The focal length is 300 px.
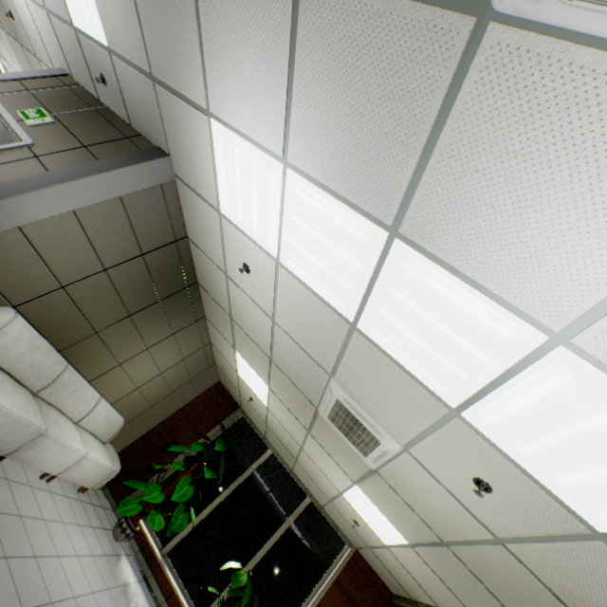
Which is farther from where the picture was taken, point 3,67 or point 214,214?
point 3,67

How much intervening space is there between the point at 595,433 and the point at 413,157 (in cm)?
170

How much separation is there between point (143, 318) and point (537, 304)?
16.9 feet

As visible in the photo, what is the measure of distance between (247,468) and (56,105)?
7.67 m

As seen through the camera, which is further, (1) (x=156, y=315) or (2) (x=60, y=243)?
(1) (x=156, y=315)

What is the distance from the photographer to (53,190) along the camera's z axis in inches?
119

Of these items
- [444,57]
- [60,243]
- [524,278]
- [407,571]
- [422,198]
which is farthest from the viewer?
[407,571]

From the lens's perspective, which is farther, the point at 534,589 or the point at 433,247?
the point at 534,589

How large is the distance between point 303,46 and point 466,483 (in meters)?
3.36

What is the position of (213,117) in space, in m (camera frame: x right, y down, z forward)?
(-0.78, -1.62, 2.64)

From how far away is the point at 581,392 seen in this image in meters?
1.51

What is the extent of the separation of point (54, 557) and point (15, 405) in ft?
6.23

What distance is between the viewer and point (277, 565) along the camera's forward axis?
20.5 ft

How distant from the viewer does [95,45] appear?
3.65 m

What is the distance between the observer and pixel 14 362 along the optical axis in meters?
3.62

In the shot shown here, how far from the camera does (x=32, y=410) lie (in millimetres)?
3707

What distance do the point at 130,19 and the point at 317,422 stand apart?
16.4ft

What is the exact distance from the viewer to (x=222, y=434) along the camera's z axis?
7723 millimetres

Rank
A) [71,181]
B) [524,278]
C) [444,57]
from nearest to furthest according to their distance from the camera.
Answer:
1. [444,57]
2. [524,278]
3. [71,181]

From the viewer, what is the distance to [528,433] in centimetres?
186

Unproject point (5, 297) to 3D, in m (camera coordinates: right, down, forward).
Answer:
(-3.29, -0.07, 3.35)

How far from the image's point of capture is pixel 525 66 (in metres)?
1.10

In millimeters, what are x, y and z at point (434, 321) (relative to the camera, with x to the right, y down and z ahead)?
(851, 120, 1966)
